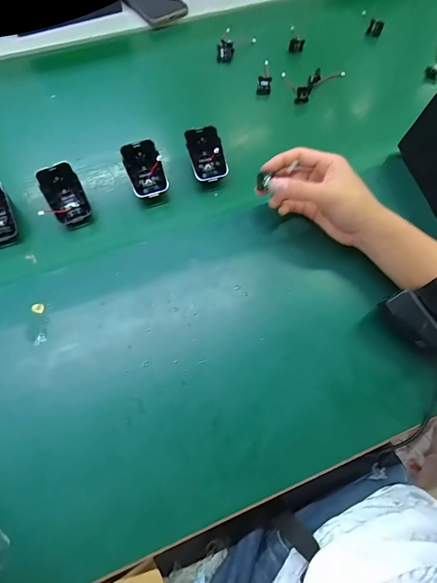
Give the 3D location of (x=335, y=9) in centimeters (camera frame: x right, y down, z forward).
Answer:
(24.7, -59.8, 68.2)

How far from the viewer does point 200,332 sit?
0.35 m

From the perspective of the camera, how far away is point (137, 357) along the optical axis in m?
0.34

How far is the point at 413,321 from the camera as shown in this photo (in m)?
0.32

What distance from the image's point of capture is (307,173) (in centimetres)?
37.0

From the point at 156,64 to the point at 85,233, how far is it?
0.37 metres

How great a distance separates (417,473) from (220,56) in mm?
1208

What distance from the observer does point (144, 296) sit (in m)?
0.36

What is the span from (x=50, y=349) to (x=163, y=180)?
236 millimetres

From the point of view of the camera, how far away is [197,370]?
1.113 feet

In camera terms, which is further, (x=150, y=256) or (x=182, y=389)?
(x=150, y=256)

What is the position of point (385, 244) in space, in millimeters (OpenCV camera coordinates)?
(174, -49, 336)

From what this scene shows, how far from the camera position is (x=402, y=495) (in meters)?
0.40

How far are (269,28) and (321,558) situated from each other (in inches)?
29.66

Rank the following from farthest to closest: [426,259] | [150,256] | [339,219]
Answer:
[150,256] > [339,219] > [426,259]

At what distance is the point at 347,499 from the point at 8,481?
37.7 cm

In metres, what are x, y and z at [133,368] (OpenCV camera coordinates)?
(-0.089, 0.081, 0.336)

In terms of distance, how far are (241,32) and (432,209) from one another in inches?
16.77

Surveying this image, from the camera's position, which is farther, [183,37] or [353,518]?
[183,37]

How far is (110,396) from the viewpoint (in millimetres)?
327

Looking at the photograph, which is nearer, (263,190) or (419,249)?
(419,249)

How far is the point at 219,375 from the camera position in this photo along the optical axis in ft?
1.12

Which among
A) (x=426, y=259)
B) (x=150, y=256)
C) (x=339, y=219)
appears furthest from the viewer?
(x=150, y=256)
